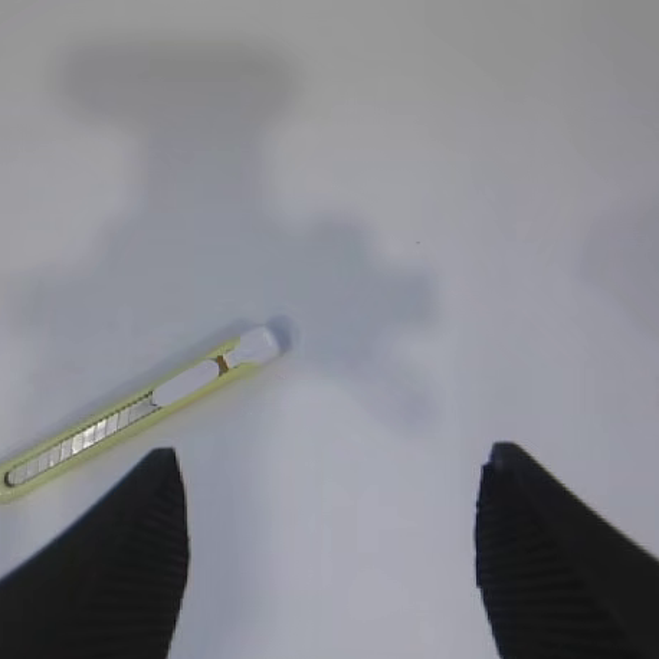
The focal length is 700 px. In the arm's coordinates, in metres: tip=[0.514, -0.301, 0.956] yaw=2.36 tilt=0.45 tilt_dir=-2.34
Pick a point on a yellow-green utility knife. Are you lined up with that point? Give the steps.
Yellow-green utility knife: pixel (107, 428)
Where the gripper would land: (322, 386)
Offset right in the picture ≈ -0.085 m
Offset up in the picture ≈ -0.014 m
Picture right, in the arm's axes = (cos(yaw), sin(yaw)) = (cos(2.36), sin(2.36)) = (-0.710, 0.704)
Picture up, in the arm's axes = (-sin(yaw), cos(yaw)) = (-0.704, -0.710)
Move = offset right × picture right + offset up × picture up = -0.085 × (-0.710, 0.704) + (-0.014) × (-0.704, -0.710) = (0.070, -0.050) m
New position = tip + move = (0.514, -0.301) + (0.070, -0.050) = (0.584, -0.351) m
Distance to move = √(0.070² + (-0.050)²) = 0.086 m
Lined up (within 0.02 m)? 0.086 ≥ 0.02, so no
